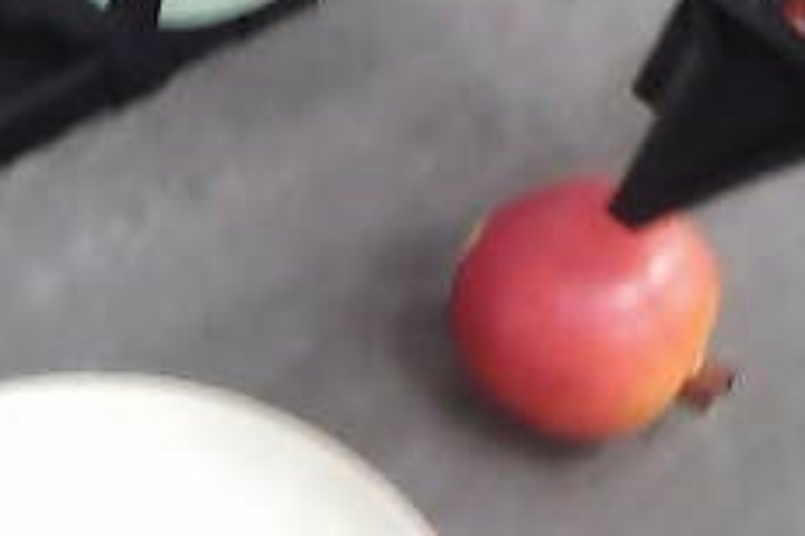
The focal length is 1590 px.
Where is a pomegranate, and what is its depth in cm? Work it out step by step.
Pixel: (586, 313)
Endpoints: (456, 342), (717, 276)
Size in pixels = √((717 - 456)² + (342 - 276)²) = 269 px
True size ≈ 8.2 cm
Distance = focal length · true size / size in pixels = 1590 · 8.2 / 269 = 48.5 cm
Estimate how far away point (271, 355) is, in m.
0.50
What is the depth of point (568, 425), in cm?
48.0
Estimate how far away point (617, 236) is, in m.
0.47
